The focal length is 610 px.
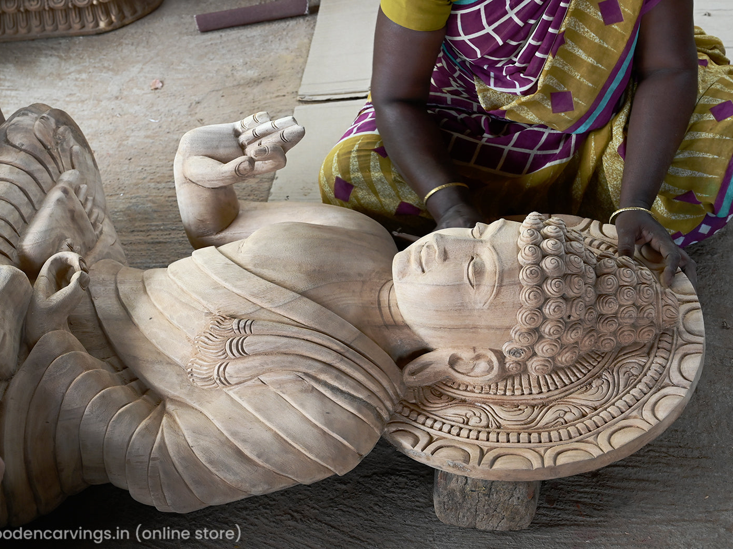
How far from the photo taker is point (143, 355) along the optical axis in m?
1.60

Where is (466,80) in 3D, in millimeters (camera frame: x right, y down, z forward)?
(345, -671, 2110)

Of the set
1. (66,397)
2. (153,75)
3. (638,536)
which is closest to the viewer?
(66,397)

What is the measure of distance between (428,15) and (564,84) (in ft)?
1.59

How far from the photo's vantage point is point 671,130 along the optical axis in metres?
1.86

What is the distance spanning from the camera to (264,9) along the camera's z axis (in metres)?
3.92

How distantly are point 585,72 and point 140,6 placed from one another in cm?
336

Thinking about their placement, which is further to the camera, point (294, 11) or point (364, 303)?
point (294, 11)

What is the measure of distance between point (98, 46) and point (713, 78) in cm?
354

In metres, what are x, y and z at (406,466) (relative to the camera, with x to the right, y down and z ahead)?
(0.13, 0.64, 2.02)

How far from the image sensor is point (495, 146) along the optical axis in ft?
7.20

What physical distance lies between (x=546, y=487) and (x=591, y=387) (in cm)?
54

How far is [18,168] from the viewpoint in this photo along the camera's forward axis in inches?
71.2

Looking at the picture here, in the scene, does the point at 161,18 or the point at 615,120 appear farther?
the point at 161,18

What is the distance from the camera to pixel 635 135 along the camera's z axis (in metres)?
1.89

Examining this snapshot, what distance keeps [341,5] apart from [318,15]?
0.55 feet

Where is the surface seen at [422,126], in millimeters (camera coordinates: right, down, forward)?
(186, -489, 2009)

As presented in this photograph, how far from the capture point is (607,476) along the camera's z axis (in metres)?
1.95

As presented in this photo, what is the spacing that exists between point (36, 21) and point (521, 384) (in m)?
3.98

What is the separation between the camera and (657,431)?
4.90ft

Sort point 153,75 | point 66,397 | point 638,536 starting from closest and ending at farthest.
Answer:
point 66,397
point 638,536
point 153,75

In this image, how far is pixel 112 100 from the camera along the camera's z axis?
3.56 metres
